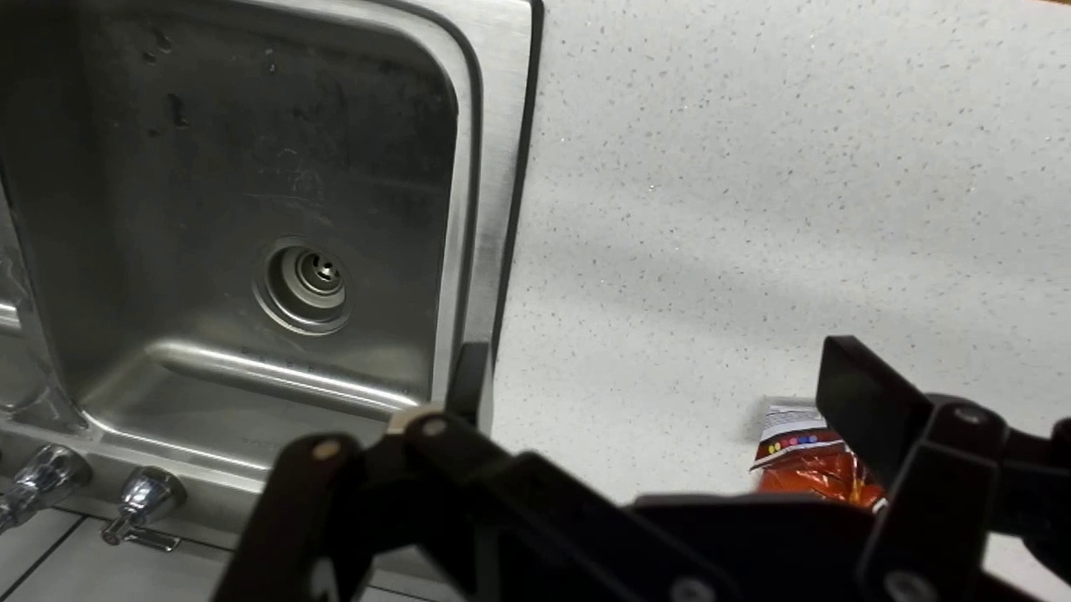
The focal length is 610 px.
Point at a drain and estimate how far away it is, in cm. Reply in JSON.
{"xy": [299, 285], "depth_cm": 67.6}
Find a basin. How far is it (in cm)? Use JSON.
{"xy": [262, 147], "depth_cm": 57.0}
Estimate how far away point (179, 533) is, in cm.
65.5
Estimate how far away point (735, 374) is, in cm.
46.1
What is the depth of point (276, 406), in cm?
66.0
